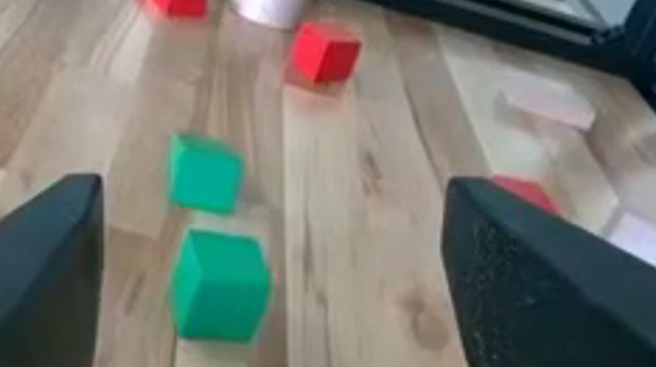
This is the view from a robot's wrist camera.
The green cube located at <222, 275> is approximately 0.037 metres in width.
